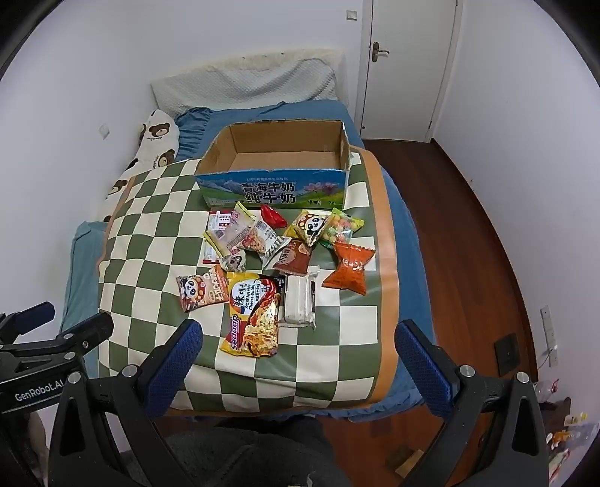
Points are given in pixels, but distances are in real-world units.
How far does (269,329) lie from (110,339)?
1.366 feet

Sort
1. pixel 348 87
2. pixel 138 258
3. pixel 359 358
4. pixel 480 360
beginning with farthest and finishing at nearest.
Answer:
1. pixel 348 87
2. pixel 480 360
3. pixel 138 258
4. pixel 359 358

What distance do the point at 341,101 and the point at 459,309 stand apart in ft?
5.810

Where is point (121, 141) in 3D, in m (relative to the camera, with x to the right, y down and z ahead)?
(-1.147, -0.730, 1.041)

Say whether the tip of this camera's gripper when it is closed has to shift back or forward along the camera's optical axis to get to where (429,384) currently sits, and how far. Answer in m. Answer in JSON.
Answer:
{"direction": "back", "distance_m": 0.052}

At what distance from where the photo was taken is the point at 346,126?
1317 millimetres

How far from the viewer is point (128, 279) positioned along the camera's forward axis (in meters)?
0.467

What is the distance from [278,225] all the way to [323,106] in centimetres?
143.2

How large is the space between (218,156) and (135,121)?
1.298 metres

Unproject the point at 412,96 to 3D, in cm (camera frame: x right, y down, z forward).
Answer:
(101.2, -139.6, 153.1)

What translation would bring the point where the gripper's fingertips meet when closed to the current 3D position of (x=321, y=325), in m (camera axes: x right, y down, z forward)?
(0.042, 0.097, 0.285)

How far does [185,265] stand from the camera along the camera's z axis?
1.595 feet

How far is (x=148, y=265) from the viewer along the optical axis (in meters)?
0.484

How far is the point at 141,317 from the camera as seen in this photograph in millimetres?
425

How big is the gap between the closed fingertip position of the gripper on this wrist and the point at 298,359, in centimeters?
31.4

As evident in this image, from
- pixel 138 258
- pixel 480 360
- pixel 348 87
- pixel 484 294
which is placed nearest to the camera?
pixel 138 258

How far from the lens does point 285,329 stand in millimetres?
419

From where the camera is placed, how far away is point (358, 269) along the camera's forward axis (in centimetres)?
41.4

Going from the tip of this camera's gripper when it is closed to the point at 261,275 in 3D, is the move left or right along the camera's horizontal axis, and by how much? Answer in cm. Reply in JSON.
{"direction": "left", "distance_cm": 7.3}

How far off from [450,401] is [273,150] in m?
0.697

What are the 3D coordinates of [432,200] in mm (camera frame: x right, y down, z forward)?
(1052, -420, 1573)

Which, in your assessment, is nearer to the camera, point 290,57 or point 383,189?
point 383,189

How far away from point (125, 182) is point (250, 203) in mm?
1109

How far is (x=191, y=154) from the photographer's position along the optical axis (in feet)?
4.094

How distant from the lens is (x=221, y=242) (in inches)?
18.83
